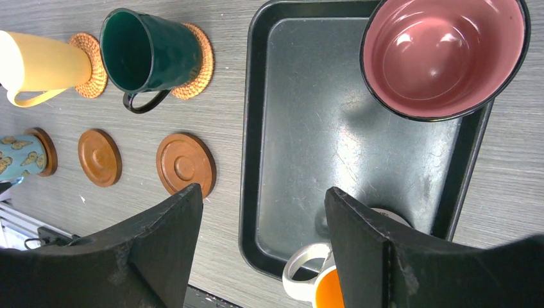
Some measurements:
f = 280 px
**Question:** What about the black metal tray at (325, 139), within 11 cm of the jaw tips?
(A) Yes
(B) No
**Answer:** B

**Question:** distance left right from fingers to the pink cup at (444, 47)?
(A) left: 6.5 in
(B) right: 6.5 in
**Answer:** B

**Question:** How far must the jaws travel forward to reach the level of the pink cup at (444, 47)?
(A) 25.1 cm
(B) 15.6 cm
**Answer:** B

